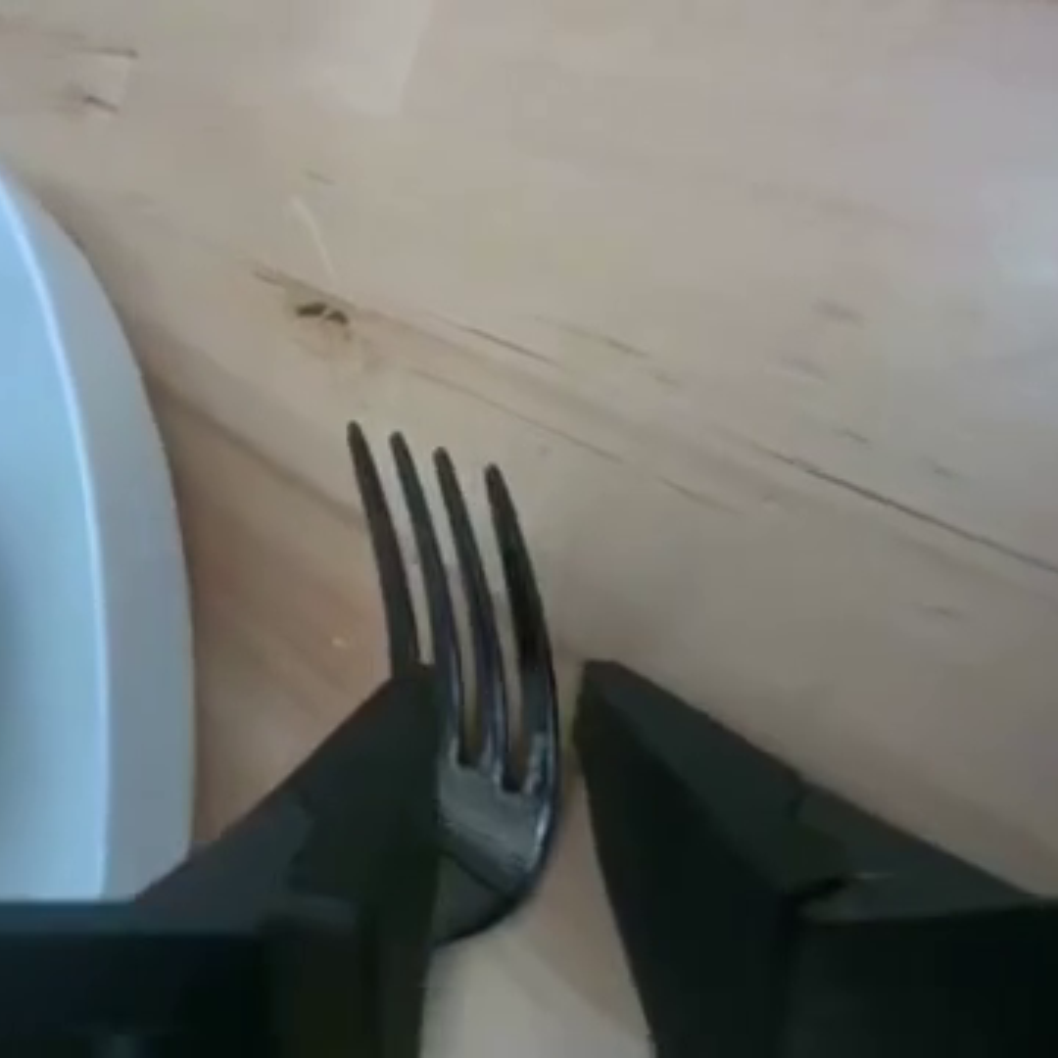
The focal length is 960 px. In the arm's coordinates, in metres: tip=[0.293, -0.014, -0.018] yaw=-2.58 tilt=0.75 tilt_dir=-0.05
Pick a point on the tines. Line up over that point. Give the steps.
Tines: at (448, 574)
Going straight down, the gripper lands at: (513, 698)
Error right in the image ≈ -0.008 m
Error up in the image ≈ 0.013 m
Image right, in the arm's axes = (cos(yaw), sin(yaw)) = (cos(-2.58), sin(-2.58)) = (-0.846, -0.533)
Image up, in the arm's axes = (-sin(yaw), cos(yaw)) = (0.533, -0.846)
Move = error right × image right + error up × image up = -0.008 × (-0.846, -0.533) + 0.013 × (0.533, -0.846) = (0.014, -0.007) m
Goal = tip + move = (0.293, -0.014) + (0.014, -0.007) = (0.307, -0.021) m
Distance to move = √(0.014² + (-0.007)²) = 0.016 m
Lined up to begin with (within 0.02 m)? 0.016 < 0.02, so yes
